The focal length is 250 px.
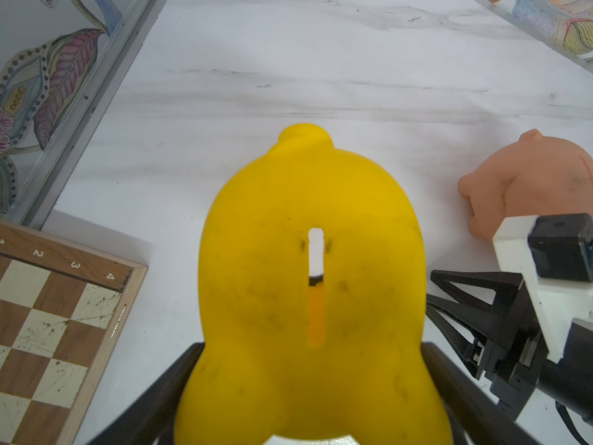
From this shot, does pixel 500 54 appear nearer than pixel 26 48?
No

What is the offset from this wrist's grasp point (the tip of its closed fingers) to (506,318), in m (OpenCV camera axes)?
(0.155, 0.021, 0.085)

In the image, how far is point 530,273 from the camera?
0.14 m

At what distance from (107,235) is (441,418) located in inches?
10.40

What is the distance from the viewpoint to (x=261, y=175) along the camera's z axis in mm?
82

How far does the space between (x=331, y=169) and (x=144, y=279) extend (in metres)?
0.22

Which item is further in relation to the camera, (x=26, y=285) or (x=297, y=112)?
(x=297, y=112)

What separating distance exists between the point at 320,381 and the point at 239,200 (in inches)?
2.22

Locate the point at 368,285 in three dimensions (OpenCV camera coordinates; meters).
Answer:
(0.022, 0.018, 0.075)

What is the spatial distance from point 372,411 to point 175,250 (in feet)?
0.70

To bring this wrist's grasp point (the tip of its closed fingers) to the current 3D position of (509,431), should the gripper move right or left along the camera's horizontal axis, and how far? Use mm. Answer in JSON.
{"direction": "right", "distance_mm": 43}

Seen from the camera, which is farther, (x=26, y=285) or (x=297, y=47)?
(x=297, y=47)

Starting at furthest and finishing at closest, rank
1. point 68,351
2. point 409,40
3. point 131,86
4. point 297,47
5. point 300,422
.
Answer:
1. point 409,40
2. point 297,47
3. point 131,86
4. point 68,351
5. point 300,422

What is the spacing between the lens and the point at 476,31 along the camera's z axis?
0.32m

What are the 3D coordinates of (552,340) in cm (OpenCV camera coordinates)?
(16.6, 7.1, 15.0)

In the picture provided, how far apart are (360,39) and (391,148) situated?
0.13 m

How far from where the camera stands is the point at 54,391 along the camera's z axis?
18.7 centimetres

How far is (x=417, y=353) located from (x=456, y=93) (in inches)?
13.74

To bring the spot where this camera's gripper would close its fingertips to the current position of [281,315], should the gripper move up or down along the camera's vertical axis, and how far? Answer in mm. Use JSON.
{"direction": "up", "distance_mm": 22}

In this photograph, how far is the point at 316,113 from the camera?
0.899ft

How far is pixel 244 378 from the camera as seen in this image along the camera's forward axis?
7.3cm

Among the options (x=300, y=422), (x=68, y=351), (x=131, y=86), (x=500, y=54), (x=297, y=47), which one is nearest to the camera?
(x=300, y=422)

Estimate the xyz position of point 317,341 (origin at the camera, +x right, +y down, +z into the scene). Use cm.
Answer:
(0.6, 3.3, 7.5)

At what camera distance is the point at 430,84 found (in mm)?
302

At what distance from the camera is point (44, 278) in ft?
0.64

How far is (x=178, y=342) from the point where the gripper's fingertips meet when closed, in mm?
179

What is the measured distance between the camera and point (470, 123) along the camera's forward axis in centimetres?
30.5
